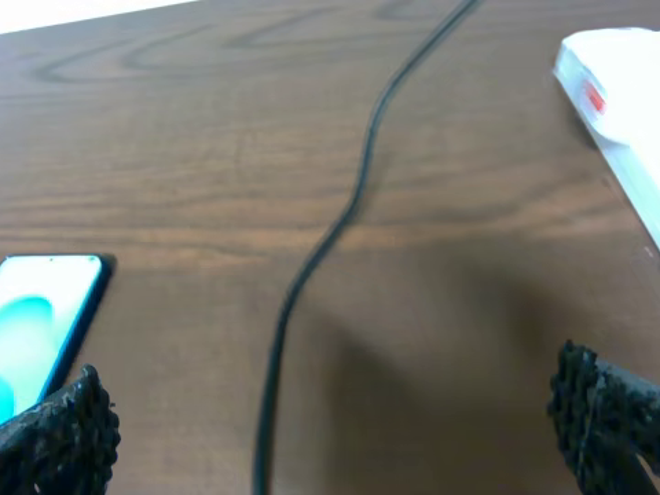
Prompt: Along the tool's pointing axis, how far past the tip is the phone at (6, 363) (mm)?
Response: 112 millimetres.

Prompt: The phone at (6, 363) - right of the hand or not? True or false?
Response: False.

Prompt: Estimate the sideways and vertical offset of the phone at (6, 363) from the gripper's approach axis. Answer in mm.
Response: Left 164 millimetres / down 81 millimetres.

